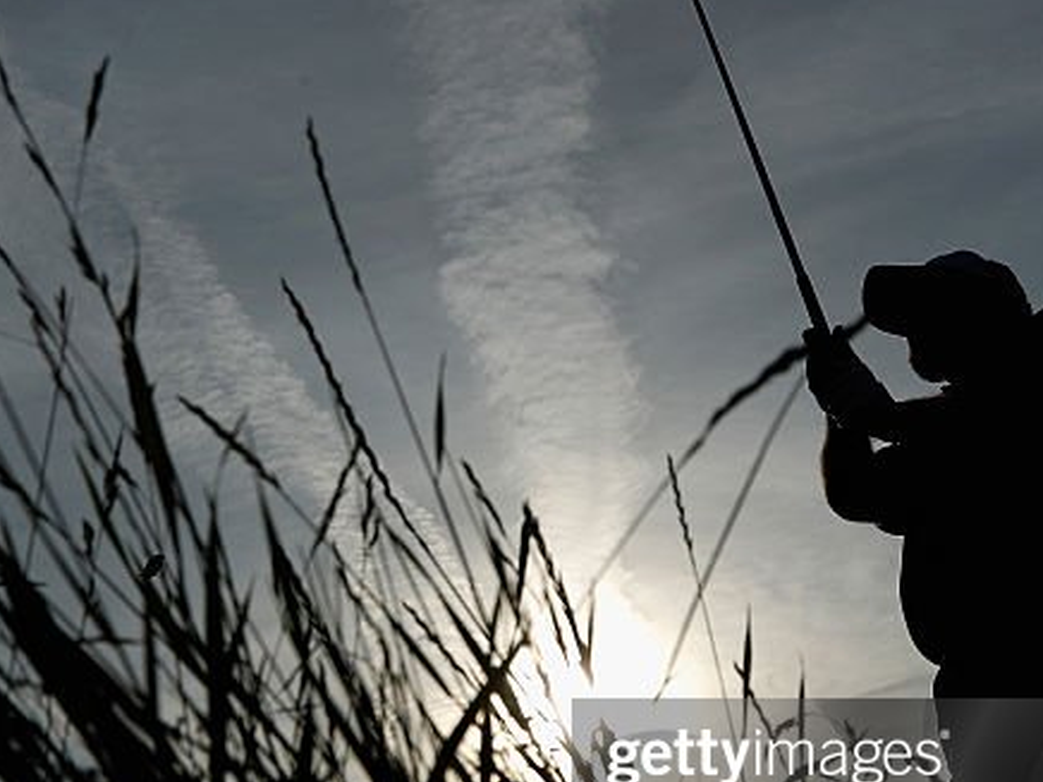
the golfer's cap at (x=941, y=292) estimated length - 28 cm.
viewer distance to the golf club at (x=802, y=276) - 320 cm.
